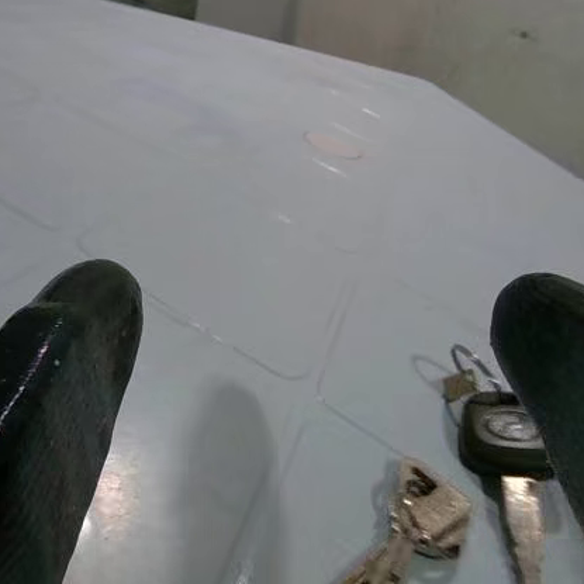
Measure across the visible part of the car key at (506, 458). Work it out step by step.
Real size ~ 5.4 cm
Edge pixels: (476, 394), (543, 536)
Size in pixels = sqrt((543 - 476)**2 + (536 - 394)**2) = 157 px
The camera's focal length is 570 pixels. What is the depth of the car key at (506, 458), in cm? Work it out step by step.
Depth = focal length * real size / size in pixels = 570 * 5.4 / 157 = 19.6 cm
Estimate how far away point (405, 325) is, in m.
0.247
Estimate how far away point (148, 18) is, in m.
0.692
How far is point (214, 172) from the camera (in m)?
0.333
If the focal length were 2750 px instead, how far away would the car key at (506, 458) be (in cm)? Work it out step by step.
Depth = focal length * real size / size in pixels = 2750 * 5.4 / 157 = 94.6 cm
